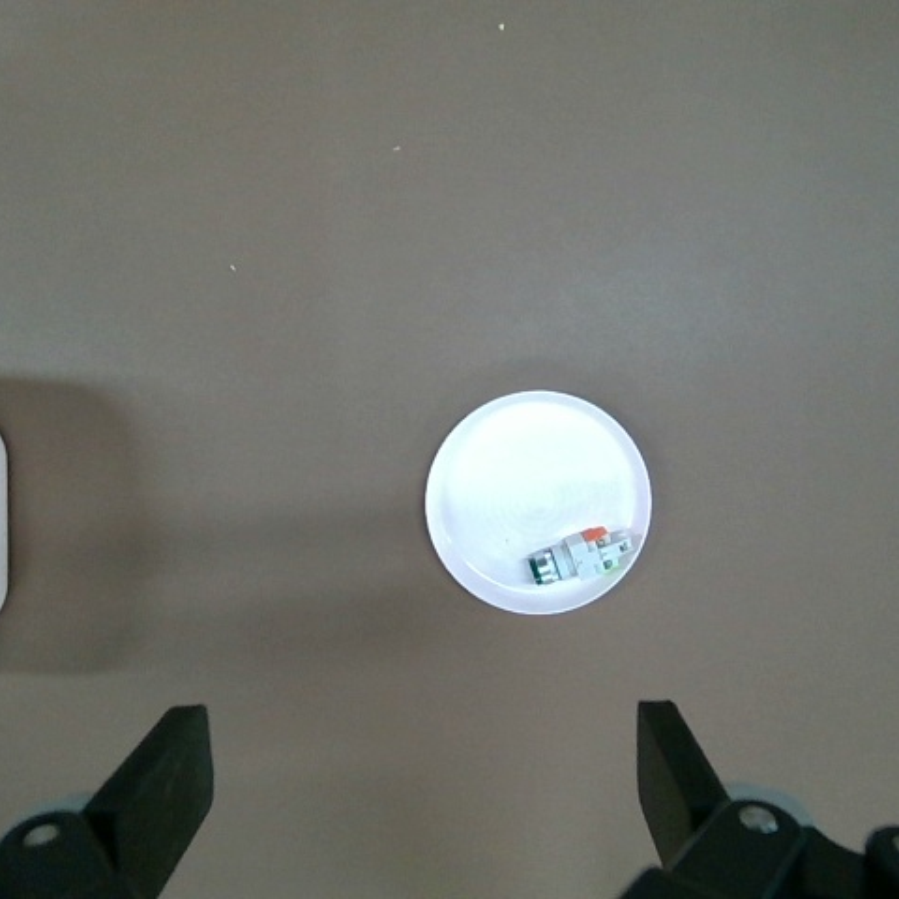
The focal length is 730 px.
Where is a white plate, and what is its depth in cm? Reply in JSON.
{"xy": [536, 469], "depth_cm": 60.3}
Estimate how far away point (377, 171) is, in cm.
59.4
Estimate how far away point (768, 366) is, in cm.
59.7
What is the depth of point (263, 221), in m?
0.60
